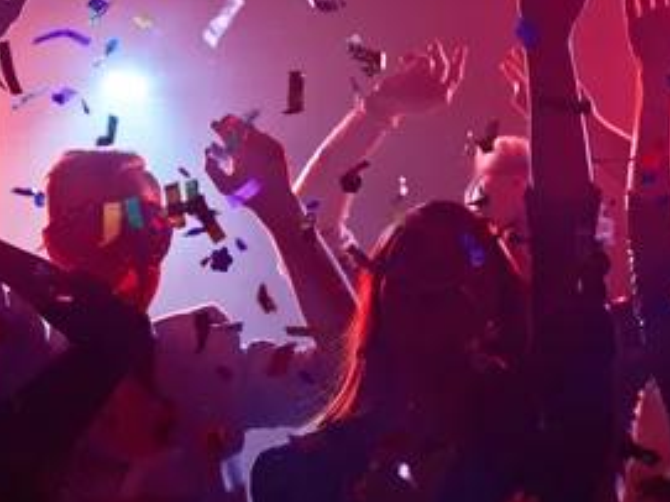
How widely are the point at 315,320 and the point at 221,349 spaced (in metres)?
0.23

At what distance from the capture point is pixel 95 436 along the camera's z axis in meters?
2.64

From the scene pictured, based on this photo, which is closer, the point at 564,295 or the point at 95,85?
the point at 564,295

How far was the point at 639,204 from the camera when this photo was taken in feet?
7.57

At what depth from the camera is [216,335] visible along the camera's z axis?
108 inches

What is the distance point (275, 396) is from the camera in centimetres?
274

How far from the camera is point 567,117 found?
6.67 feet

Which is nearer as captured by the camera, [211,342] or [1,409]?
[1,409]

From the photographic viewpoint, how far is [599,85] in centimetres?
664

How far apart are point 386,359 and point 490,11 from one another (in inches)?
182

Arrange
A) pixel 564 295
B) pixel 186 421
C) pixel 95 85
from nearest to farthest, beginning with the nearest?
1. pixel 564 295
2. pixel 186 421
3. pixel 95 85

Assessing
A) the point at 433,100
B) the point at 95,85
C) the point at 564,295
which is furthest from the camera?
the point at 95,85

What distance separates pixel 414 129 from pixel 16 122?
202 cm

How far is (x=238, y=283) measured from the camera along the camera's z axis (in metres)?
6.86

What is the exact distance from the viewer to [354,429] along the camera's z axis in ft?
6.70

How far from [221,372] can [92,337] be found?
23.7 inches

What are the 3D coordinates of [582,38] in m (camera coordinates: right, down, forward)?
(1.32, -1.14, 6.58)

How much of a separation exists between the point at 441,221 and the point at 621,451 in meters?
0.54

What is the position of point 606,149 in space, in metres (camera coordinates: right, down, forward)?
(0.68, -0.25, 3.06)

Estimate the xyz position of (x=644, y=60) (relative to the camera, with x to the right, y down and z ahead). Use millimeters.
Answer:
(622, -385, 2465)

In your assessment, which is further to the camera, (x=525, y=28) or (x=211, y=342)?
(x=211, y=342)

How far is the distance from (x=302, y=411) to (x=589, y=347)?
36.2 inches

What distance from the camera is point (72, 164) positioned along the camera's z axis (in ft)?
9.45
